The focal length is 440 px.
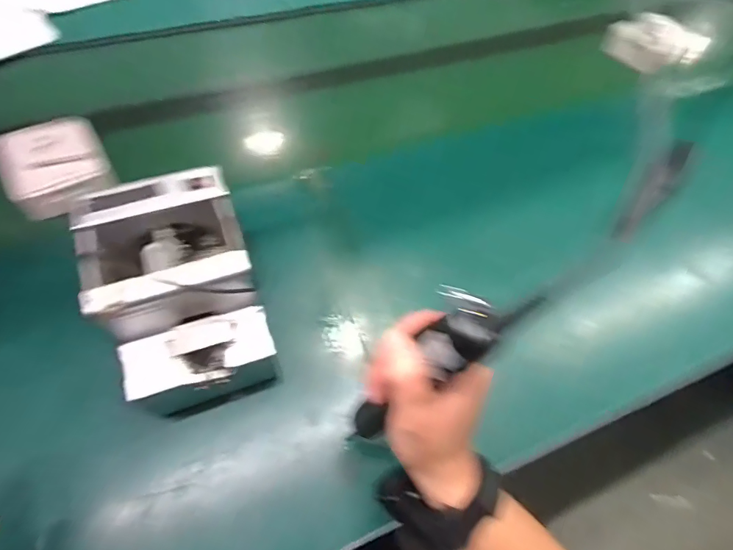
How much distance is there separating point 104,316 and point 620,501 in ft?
4.44

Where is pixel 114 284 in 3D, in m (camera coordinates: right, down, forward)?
(-0.204, 0.008, 0.359)

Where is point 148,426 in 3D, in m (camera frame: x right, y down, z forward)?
(-0.241, 0.167, 0.490)

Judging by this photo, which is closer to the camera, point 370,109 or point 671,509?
point 370,109

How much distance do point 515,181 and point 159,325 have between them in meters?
0.71

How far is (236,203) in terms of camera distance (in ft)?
2.15

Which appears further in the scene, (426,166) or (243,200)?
(426,166)

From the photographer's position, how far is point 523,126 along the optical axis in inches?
33.40

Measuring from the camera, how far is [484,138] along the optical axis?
868mm

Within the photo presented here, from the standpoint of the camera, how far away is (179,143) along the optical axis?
0.68 m

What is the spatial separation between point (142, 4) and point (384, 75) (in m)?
0.52

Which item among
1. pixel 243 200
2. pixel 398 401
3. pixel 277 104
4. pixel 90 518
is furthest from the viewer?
pixel 277 104

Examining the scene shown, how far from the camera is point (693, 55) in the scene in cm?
79.8

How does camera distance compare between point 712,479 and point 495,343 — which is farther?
point 712,479

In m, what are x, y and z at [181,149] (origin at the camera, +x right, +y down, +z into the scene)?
(-0.283, -0.193, 0.680)

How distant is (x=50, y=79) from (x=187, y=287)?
2.076 feet

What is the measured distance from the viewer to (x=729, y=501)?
3.279 ft

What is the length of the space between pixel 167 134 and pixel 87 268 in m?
0.36

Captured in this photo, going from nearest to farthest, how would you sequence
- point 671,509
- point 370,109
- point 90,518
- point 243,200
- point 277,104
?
point 90,518, point 243,200, point 277,104, point 370,109, point 671,509

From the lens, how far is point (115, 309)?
35.8cm

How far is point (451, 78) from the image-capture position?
2.767 feet

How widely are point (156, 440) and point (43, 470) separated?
0.341 ft

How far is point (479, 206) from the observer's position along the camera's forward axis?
89.1 centimetres
